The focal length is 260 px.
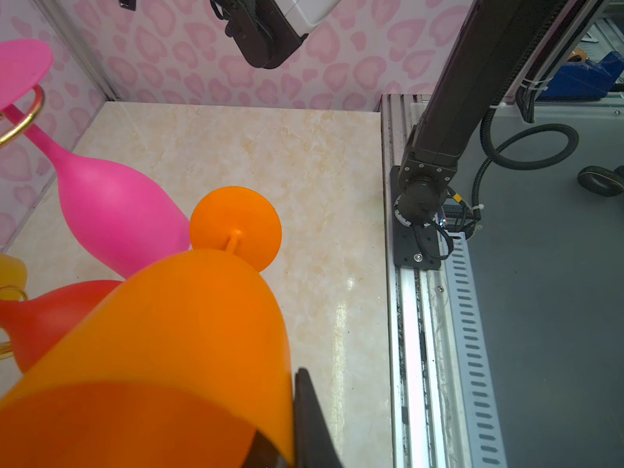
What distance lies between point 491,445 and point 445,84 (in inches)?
15.54

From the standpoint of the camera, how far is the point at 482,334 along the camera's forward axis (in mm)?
401

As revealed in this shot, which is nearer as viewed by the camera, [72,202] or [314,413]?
[314,413]

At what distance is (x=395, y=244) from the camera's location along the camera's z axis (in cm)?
45.6

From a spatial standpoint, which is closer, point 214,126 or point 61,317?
point 61,317

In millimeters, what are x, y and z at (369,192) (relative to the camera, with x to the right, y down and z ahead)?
(107, -75, 515)

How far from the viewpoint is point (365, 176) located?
0.533m

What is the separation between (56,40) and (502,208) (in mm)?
983

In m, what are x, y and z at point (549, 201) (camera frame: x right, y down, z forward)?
(0.417, -0.055, 0.503)

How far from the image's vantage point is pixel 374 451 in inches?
13.27

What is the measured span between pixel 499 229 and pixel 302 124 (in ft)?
1.399

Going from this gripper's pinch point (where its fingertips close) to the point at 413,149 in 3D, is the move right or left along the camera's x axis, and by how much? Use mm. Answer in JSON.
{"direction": "right", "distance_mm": 131}

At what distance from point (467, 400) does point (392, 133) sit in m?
0.466

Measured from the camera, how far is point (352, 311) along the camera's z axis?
415 mm

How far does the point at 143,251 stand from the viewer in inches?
8.25

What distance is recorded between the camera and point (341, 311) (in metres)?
0.414

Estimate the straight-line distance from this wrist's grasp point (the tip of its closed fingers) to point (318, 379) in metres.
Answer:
0.311

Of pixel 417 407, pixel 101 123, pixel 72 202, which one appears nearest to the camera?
pixel 72 202

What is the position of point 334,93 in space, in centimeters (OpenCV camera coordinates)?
(5.1, -32.4, 65.3)

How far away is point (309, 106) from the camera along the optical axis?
689 millimetres

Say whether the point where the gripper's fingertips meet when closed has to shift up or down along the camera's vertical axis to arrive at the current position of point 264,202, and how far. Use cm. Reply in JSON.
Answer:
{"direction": "up", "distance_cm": 6.8}

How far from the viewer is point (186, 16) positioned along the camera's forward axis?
538mm

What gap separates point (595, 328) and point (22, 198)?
3.381ft

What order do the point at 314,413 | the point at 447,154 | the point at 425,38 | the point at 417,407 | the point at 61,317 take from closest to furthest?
the point at 314,413 → the point at 61,317 → the point at 447,154 → the point at 417,407 → the point at 425,38

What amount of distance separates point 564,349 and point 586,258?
0.153 meters

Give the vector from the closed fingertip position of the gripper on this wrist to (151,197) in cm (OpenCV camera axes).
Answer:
(-12.8, -8.0, 11.9)

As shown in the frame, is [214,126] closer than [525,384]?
No
